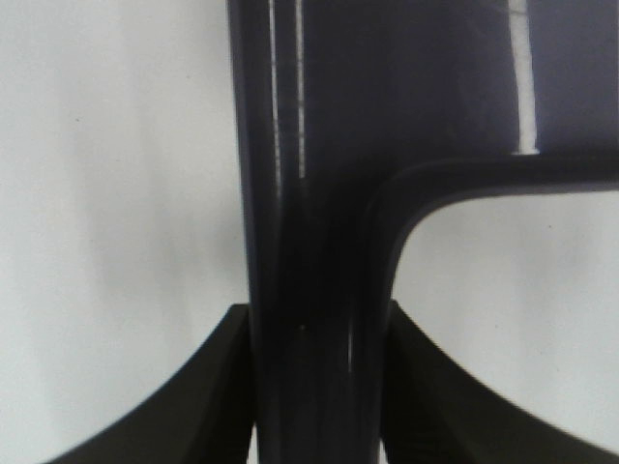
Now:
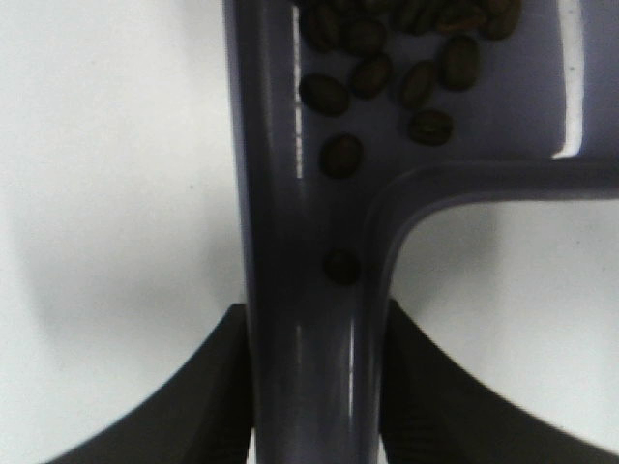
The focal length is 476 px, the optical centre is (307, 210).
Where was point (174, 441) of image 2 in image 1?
on the gripper
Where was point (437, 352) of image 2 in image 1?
on the gripper
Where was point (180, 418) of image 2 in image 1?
on the gripper
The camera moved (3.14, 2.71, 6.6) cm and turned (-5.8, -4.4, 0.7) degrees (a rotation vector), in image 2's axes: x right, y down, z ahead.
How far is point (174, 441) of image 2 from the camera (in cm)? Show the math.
Same point in image 1: it moves with the camera, so can't triangulate
Depth ≈ 6.4 cm
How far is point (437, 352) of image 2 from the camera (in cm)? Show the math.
Same point in image 1: it moves with the camera, so can't triangulate
Depth ≈ 9.3 cm
